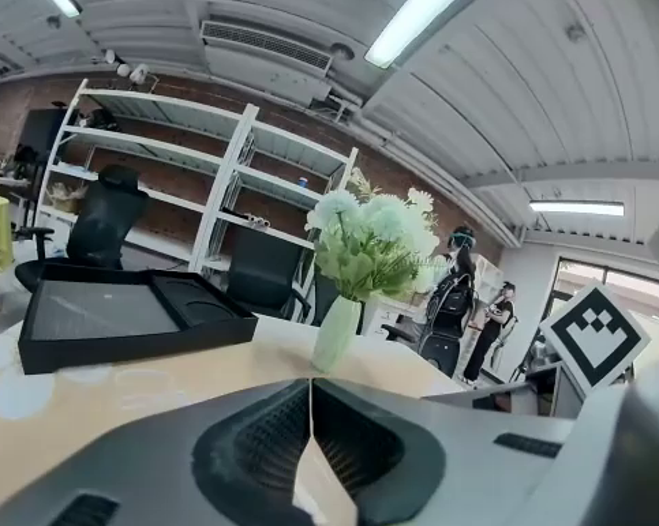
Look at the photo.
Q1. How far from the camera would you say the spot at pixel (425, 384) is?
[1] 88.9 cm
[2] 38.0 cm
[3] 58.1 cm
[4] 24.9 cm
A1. [2] 38.0 cm

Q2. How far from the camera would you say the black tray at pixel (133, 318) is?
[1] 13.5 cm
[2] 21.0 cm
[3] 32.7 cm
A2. [2] 21.0 cm

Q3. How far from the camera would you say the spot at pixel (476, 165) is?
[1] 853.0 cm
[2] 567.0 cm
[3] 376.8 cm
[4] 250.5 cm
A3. [4] 250.5 cm

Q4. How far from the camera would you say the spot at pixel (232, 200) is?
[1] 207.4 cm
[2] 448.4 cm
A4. [1] 207.4 cm

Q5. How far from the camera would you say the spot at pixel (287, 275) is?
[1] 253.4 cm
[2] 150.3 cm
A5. [2] 150.3 cm

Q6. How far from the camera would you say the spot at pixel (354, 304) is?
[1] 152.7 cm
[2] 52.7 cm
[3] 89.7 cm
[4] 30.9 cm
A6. [4] 30.9 cm

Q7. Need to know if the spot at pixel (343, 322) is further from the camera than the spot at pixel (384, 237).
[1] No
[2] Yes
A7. [2] Yes

